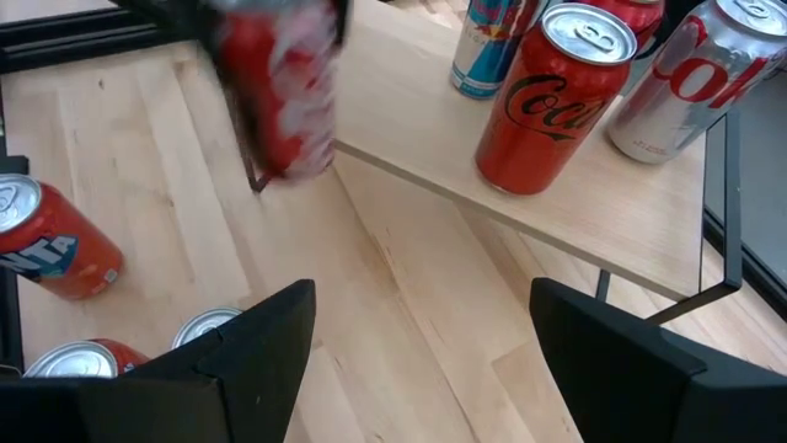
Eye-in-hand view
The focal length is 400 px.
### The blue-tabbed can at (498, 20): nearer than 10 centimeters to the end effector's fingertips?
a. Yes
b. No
b. No

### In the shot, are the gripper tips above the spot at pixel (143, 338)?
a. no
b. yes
b. yes

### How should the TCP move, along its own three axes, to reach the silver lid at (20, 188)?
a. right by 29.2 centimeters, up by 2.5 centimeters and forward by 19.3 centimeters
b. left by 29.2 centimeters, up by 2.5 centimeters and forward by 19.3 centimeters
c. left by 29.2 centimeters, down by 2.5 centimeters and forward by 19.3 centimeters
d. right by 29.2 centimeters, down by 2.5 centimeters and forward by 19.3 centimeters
c. left by 29.2 centimeters, down by 2.5 centimeters and forward by 19.3 centimeters

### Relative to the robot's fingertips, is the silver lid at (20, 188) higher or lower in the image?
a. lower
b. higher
b. higher

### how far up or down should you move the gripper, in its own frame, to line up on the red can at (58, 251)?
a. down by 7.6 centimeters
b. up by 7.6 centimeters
a. down by 7.6 centimeters

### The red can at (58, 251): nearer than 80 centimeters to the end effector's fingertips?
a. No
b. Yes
b. Yes

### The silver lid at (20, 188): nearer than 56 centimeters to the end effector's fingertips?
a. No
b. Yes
b. Yes

